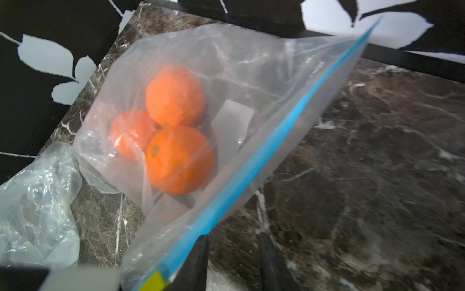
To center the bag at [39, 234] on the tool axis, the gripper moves 32.9 centimetres to the left and 15.8 centimetres down.
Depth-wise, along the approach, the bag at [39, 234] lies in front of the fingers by 12.3 centimetres.
